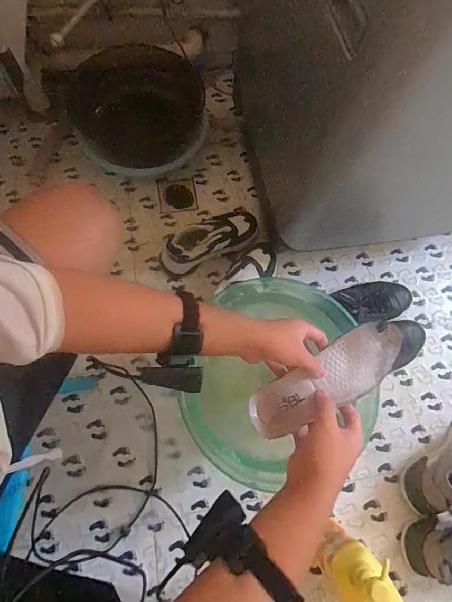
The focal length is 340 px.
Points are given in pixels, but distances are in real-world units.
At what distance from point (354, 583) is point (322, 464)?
0.295 m

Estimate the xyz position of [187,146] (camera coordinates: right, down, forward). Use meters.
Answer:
(-0.099, -0.405, 0.826)

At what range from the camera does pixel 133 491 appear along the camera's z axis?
72.6 centimetres

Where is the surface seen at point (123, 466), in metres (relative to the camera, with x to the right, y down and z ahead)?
(-0.211, 0.331, 0.734)

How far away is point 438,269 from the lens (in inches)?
35.87

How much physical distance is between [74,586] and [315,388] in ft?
1.240

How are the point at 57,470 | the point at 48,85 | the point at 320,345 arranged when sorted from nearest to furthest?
the point at 320,345 < the point at 57,470 < the point at 48,85

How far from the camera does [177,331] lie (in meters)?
0.371

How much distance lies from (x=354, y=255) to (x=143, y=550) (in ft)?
2.637

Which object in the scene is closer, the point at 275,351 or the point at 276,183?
the point at 275,351

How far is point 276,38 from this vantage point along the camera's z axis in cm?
70.7

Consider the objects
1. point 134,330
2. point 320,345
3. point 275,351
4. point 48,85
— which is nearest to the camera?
point 134,330

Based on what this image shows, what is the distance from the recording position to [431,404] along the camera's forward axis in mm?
824

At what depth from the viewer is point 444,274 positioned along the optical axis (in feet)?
2.982

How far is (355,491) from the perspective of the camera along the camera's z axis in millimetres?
766

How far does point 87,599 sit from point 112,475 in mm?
295

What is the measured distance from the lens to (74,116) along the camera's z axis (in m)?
0.856

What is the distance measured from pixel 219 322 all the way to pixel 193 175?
25.64 inches

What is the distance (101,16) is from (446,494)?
1180 mm

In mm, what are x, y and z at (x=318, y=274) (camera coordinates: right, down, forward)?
(238, -79, 880)

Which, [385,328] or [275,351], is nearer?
[275,351]

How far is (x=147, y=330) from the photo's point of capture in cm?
34.3

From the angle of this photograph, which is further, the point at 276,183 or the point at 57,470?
the point at 276,183
